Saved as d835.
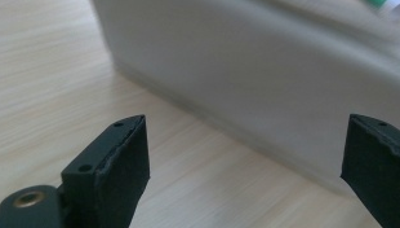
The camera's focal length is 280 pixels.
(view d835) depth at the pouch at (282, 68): 13.7 cm.
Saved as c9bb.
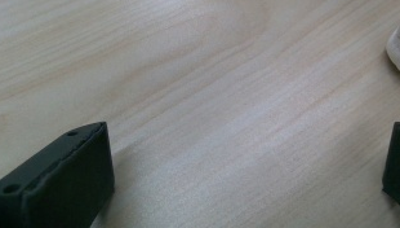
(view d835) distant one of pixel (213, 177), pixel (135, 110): Pixel (135, 110).
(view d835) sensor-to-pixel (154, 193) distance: 17.3 cm.
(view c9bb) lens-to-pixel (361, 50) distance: 12.6 cm.
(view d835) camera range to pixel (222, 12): 13.5 cm.
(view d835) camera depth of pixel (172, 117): 20.9 cm.
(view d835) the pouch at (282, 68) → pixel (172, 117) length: 9.8 cm.
